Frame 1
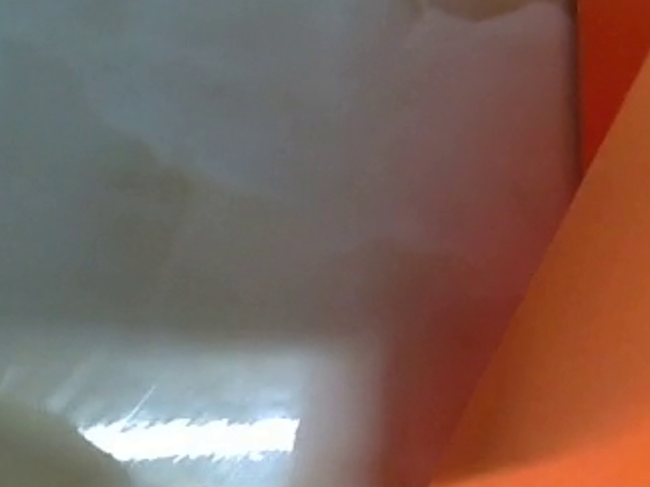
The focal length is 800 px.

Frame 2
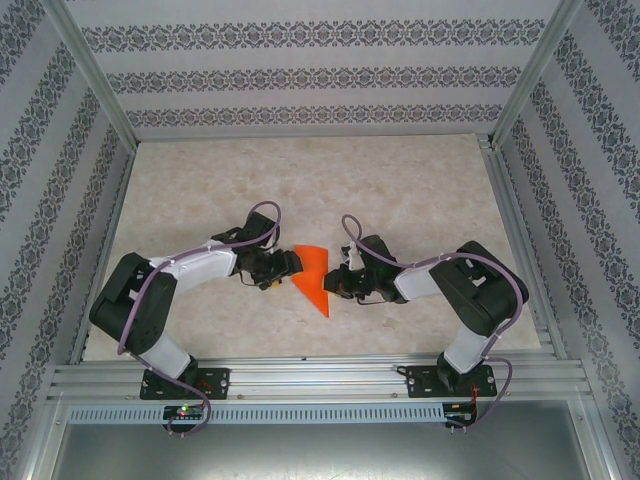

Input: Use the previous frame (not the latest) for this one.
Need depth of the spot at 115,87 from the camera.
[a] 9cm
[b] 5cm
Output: a
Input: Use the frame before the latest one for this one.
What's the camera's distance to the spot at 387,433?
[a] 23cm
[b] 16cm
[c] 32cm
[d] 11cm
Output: d
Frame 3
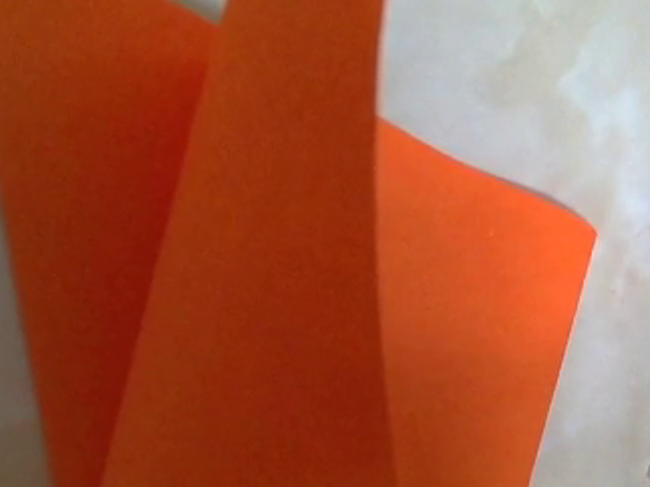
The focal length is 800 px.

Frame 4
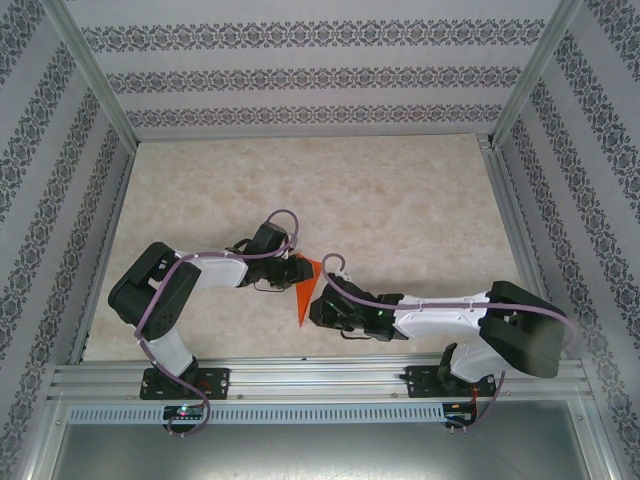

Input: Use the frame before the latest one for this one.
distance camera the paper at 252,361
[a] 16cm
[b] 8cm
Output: b
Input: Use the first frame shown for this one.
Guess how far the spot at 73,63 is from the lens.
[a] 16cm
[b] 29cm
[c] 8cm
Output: c
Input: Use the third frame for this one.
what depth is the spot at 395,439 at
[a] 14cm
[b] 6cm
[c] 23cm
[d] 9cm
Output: d
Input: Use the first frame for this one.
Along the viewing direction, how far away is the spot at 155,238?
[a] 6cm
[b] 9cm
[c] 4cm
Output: b
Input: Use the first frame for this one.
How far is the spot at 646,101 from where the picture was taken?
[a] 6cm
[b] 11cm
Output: b
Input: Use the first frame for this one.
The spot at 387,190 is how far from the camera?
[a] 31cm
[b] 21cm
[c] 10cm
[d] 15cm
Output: c
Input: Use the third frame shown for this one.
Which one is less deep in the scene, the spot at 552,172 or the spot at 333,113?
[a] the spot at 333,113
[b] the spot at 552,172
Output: a
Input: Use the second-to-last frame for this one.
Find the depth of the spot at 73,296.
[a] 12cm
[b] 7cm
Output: b
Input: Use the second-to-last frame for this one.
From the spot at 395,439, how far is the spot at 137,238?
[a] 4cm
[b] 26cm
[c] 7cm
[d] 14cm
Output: a
